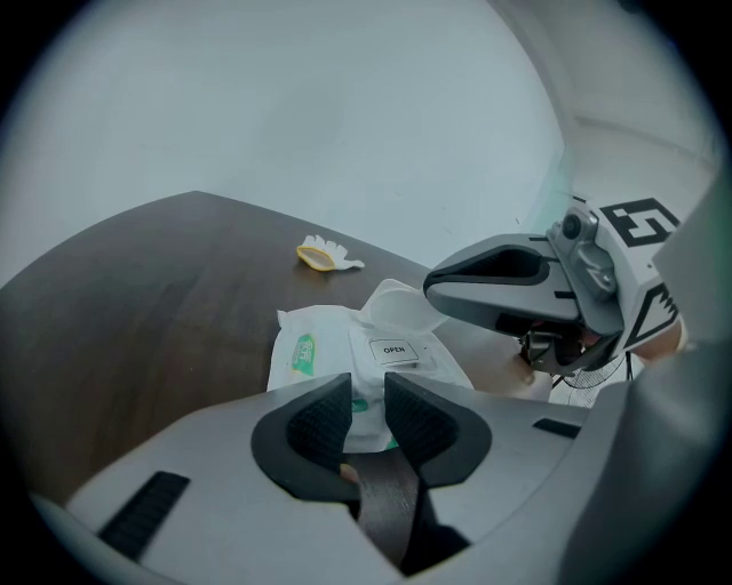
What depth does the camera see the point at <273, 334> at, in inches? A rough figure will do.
7 in.
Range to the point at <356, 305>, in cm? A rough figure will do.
28 cm.
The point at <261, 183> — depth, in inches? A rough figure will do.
20 in.
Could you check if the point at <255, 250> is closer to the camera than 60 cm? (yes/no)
Yes.
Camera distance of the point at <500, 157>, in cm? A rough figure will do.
73 cm.
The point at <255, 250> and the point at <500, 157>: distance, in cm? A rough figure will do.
134 cm.
